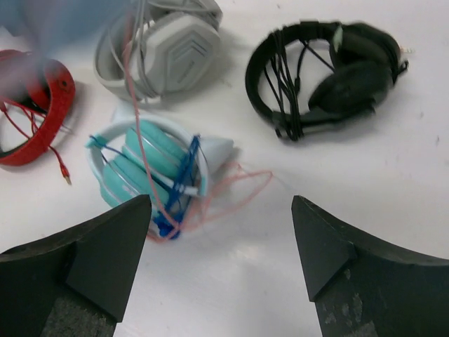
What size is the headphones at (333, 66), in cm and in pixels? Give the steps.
Physical span ≈ 17.9 cm
Endpoints: (249, 99), (397, 43)
Span in pixels = √((397 - 249)² + (99 - 43)²) = 158 px
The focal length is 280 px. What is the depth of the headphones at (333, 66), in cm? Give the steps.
Depth = focal length × physical span / span in pixels = 280 × 17.9 / 158 = 31.7 cm
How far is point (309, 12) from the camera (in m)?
0.43
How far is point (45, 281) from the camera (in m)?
0.07
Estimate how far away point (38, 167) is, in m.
0.42
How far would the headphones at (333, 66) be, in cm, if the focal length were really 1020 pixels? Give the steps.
Depth = focal length × physical span / span in pixels = 1020 × 17.9 / 158 = 115.6 cm
